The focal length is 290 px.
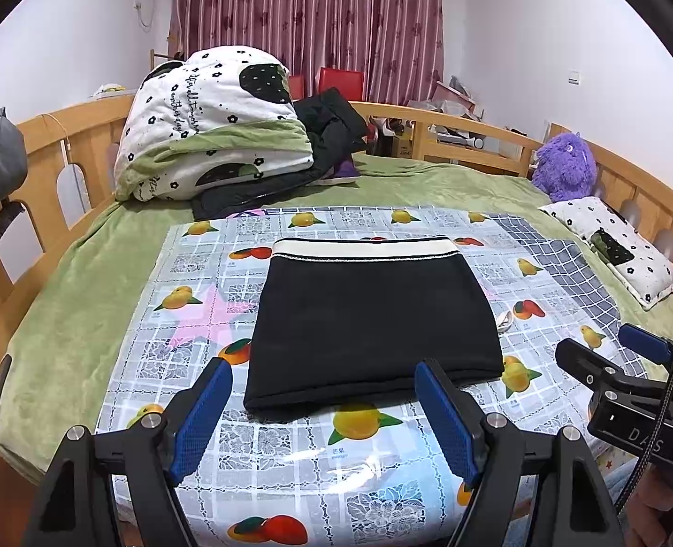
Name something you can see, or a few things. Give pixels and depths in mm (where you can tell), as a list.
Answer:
- fruit-printed mat (375, 486): 229 mm
- curtain (309, 21)

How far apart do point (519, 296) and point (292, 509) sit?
1.737 ft

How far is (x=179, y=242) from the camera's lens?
567 millimetres

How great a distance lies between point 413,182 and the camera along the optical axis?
97.2 centimetres

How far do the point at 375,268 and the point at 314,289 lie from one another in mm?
101

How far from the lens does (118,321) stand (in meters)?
0.370

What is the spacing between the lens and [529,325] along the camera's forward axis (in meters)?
0.428

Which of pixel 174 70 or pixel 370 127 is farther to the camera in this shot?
pixel 370 127

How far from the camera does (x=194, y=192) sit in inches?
28.29

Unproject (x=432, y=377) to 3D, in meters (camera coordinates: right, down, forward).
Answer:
(0.037, 0.039, 0.100)

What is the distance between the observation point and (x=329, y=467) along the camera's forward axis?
0.795 feet

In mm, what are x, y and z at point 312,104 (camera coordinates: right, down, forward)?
(-80, -607, 904)

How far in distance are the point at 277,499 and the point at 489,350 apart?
0.317 metres

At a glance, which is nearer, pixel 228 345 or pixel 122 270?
pixel 228 345

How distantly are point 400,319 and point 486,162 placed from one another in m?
1.263

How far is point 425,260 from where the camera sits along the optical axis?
0.452m

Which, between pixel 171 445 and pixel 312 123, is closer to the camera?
pixel 171 445

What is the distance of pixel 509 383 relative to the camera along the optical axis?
332 millimetres
